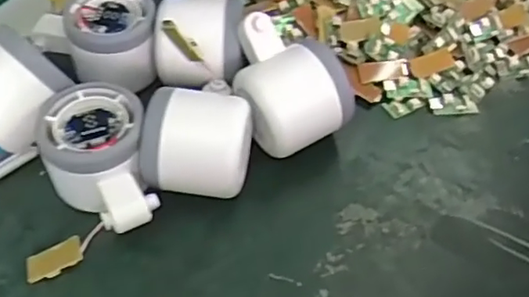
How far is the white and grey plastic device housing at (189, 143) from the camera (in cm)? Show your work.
Edges: (140, 143), (251, 143)
Actual size ≈ 6.3 cm
Apparent size = 251 - 140 = 111 px
Focal length ≈ 600 px
Distance from the camera = focal length * actual size / apparent size = 600 * 6.3 / 111 = 34.1 cm
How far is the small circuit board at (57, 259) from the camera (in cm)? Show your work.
Edges: (26, 274), (80, 247)
Actual size ≈ 3.3 cm
Apparent size = sqrt((80 - 26)^2 + (274 - 247)^2) = 60 px
Distance from the camera = focal length * actual size / apparent size = 600 * 3.3 / 60 = 33.0 cm
